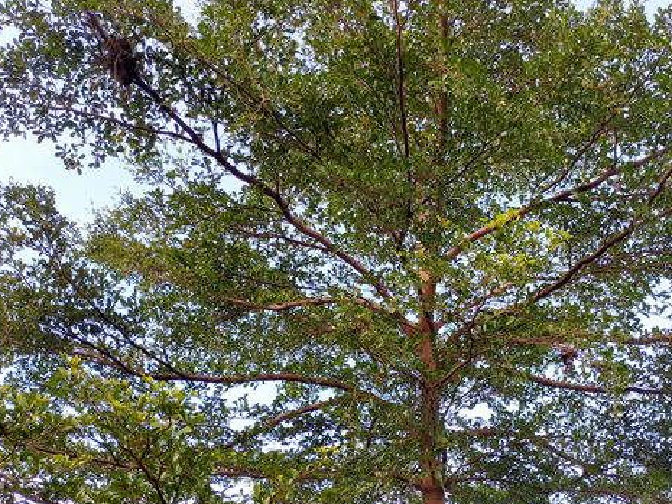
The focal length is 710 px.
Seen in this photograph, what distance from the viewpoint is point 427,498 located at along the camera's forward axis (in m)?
8.36

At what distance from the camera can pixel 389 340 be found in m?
6.89

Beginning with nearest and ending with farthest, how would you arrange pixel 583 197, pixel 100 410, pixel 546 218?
1. pixel 100 410
2. pixel 583 197
3. pixel 546 218

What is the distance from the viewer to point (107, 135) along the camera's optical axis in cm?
845

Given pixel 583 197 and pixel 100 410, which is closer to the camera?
pixel 100 410

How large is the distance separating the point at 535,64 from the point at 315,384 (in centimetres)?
482

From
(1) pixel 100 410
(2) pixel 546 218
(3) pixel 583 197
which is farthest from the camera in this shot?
(2) pixel 546 218

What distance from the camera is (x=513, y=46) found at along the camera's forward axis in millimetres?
9490

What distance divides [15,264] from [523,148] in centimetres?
628

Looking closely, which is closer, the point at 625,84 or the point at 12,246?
the point at 625,84

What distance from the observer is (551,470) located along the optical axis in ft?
28.2

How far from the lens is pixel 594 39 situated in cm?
711

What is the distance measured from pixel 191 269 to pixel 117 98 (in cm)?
211

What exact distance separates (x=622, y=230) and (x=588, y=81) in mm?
1651

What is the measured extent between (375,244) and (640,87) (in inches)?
132

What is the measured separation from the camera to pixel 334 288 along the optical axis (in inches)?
293

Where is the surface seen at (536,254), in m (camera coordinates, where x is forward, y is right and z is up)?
(5.99, 1.72, -0.03)

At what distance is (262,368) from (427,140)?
3.57 meters

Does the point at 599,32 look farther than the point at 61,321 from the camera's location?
No

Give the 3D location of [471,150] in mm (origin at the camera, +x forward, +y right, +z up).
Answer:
(7356, 1425, 1061)

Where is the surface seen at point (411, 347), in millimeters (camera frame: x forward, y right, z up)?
(7177, 764, -963)

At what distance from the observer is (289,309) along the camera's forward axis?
348 inches

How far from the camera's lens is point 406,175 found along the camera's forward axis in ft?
24.0
